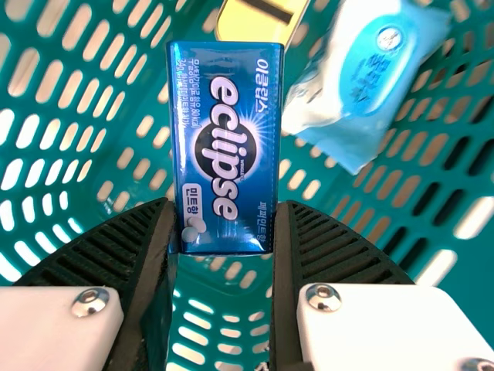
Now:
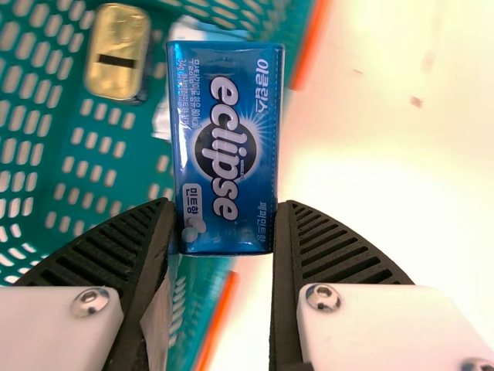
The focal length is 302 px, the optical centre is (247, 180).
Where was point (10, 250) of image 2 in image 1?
[52, 228]
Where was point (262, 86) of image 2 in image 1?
moved
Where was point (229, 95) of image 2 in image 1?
moved
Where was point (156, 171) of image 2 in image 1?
hidden
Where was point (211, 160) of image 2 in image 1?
moved
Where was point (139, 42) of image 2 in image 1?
out of view
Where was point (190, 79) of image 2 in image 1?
moved
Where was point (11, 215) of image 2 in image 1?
[63, 180]
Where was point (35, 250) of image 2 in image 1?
[78, 227]
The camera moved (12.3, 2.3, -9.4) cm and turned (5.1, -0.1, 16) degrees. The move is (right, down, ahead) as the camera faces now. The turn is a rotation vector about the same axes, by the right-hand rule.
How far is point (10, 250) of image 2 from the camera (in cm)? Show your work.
In image 1: (52, 228)
Lens distortion: small
Without the rotation = (52, 228) rotated by (-5.1, 0.1, -16) degrees = (73, 309)
Parallax in x = 73 − 10 = 63 px
Pixels from centre = 73 − 247 = -174 px
Depth = (focal length × move right − pixels from centre × move ahead) ÷ parallax = (302 × 12.3 − (-174) × (-9.4)) ÷ 63 = (3714.6 − 1635.6) ÷ 63 = 2079 ÷ 63 = 33.0 cm
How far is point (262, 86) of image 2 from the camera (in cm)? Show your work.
In image 1: it moved, so can't triangulate
Depth ≈ 10.4 cm
